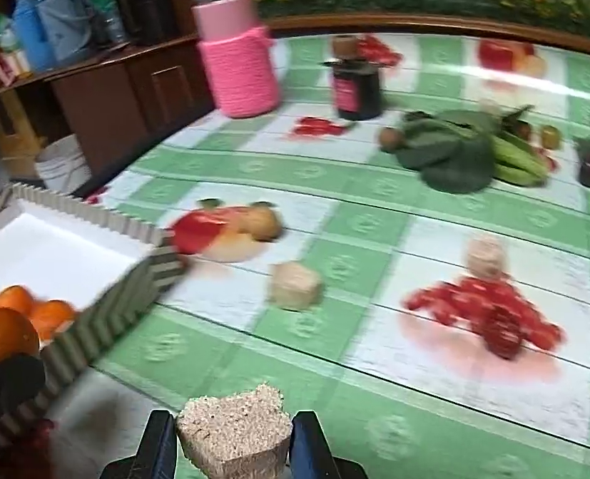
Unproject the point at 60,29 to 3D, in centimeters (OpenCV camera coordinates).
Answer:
(-78.6, -79.6, 129.0)

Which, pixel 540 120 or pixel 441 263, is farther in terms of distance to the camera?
pixel 540 120

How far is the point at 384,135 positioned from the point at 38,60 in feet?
5.402

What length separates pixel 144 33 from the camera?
1.331m

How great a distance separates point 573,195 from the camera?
31.6cm

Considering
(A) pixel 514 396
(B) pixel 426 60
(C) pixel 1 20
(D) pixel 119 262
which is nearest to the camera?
(A) pixel 514 396

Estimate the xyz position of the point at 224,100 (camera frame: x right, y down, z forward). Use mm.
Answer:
(-79, -167, 504)

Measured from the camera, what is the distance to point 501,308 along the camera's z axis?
0.231 m

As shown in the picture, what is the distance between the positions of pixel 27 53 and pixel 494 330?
1.899 m

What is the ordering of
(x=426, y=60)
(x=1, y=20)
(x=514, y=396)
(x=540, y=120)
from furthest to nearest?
(x=1, y=20) → (x=426, y=60) → (x=540, y=120) → (x=514, y=396)

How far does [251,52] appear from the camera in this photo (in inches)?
18.25

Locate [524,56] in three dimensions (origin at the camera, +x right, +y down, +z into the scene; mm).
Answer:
(286, -233, 457)

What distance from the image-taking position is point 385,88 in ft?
1.755

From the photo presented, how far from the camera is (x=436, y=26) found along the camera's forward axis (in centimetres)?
102.2

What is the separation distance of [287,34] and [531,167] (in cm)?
110.0

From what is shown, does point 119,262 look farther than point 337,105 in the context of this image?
No

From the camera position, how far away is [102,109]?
146.9 centimetres

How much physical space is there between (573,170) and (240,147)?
1.077ft

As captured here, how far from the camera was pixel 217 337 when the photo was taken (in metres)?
0.239

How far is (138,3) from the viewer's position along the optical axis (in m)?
1.262

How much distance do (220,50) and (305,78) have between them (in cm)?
16.6

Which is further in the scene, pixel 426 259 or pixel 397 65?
pixel 397 65

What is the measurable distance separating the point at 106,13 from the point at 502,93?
1445 mm
